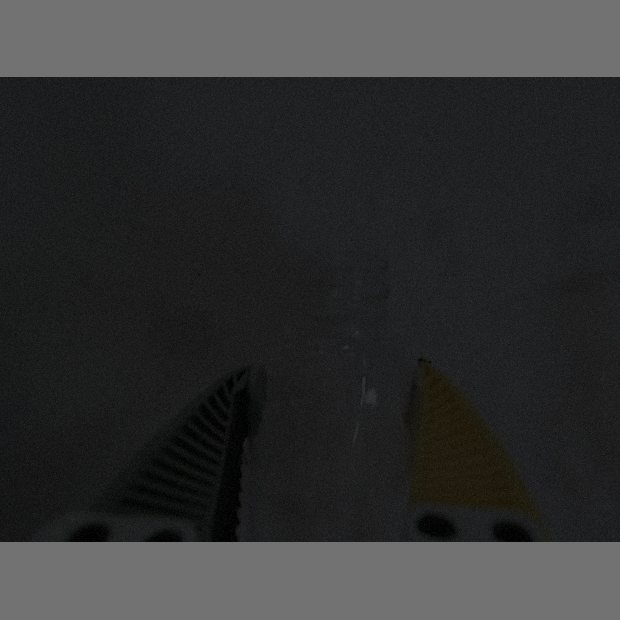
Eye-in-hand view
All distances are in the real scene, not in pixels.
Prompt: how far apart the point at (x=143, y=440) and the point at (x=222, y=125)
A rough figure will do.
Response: 125 mm

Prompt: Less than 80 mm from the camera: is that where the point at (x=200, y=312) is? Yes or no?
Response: No

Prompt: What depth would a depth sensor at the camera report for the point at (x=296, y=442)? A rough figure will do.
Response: 153 mm

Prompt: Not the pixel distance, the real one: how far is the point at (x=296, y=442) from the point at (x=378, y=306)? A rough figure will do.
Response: 57 mm

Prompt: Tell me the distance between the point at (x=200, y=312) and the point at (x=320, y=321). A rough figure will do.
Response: 48 mm

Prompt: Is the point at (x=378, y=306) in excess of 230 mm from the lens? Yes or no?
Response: No

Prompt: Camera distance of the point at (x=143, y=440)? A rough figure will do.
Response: 168 mm

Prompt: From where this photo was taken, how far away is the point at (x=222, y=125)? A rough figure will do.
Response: 170 mm

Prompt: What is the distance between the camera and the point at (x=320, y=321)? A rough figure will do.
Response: 156 mm

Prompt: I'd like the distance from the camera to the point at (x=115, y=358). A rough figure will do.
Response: 169 mm

